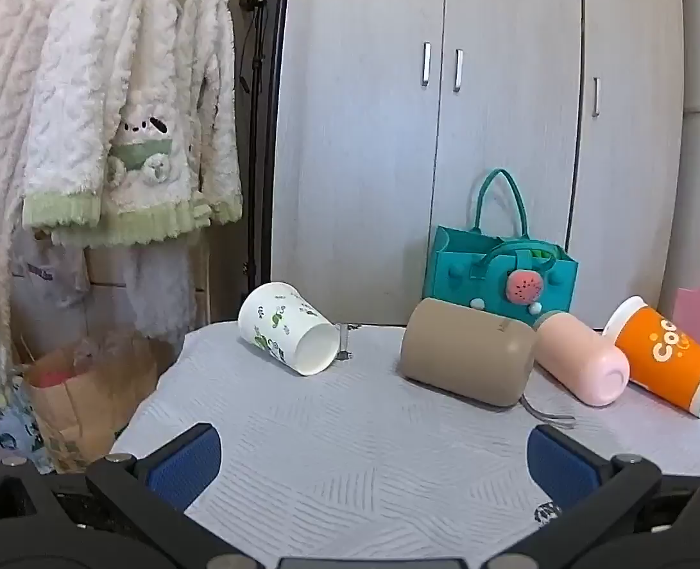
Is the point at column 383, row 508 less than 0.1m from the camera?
nope
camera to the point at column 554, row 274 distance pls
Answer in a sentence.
The camera depth at the point at column 554, row 274 is 0.878m.
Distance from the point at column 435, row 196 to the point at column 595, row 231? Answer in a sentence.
Taking depth into account, the point at column 595, row 231 and the point at column 435, row 196 are 0.437m apart.
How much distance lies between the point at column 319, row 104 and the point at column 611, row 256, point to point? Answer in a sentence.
Between the point at column 319, row 104 and the point at column 611, row 256, the distance is 0.823m.
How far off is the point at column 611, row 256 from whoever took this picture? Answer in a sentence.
The camera depth at the point at column 611, row 256 is 1.121m.
